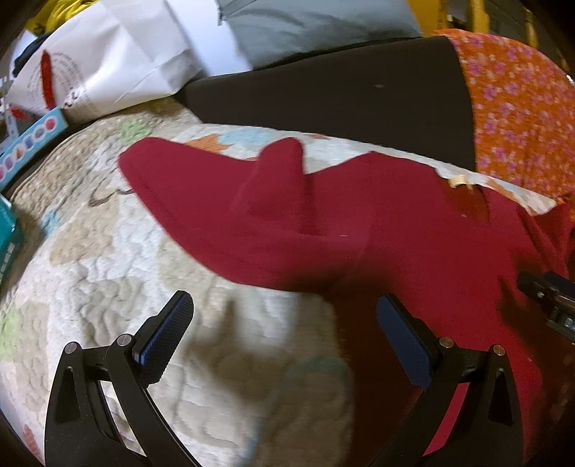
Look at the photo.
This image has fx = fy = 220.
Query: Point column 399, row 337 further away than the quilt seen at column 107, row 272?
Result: No
